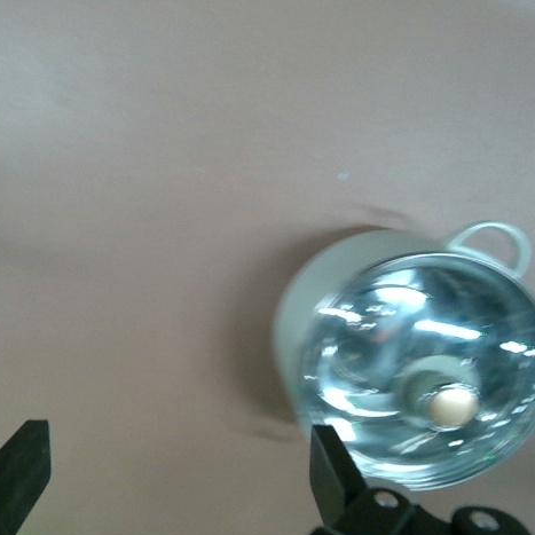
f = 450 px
How far does the hand need to go straight ahead to be even with the pot at <332, 311>, in cm? Answer: Approximately 24.0 centimeters.
left or right of the gripper, the pot at <332, 311>? Answer: Looks like right.
